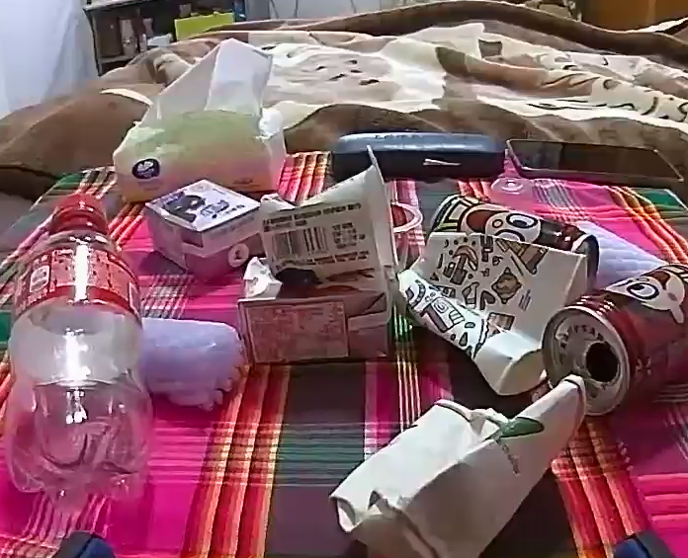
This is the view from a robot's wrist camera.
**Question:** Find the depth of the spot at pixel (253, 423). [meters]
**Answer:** 0.259 meters, roughly.

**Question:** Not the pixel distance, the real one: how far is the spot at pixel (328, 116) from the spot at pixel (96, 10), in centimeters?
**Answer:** That's roughly 206.1 centimeters.

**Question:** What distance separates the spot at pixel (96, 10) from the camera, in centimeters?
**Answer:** Somewhere near 226.1 centimeters.

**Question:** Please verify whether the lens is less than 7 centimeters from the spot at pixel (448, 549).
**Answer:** no

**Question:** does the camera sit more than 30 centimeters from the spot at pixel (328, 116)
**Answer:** yes

